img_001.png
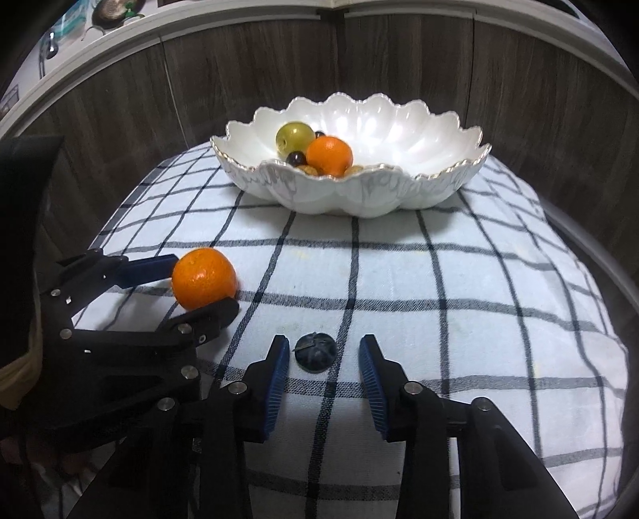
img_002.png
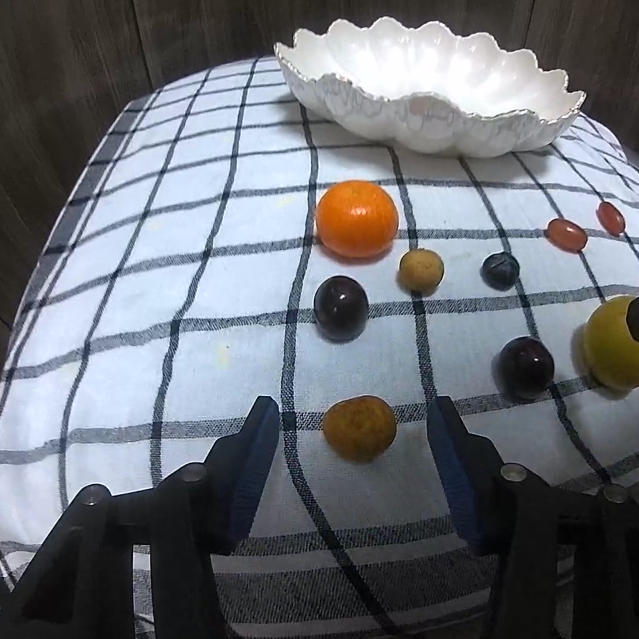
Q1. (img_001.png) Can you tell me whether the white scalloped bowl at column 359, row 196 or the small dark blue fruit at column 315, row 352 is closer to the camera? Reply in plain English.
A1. From the camera's viewpoint, the closer of the white scalloped bowl at column 359, row 196 and the small dark blue fruit at column 315, row 352 is the small dark blue fruit.

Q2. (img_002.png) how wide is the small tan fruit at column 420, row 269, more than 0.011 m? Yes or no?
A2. Yes.

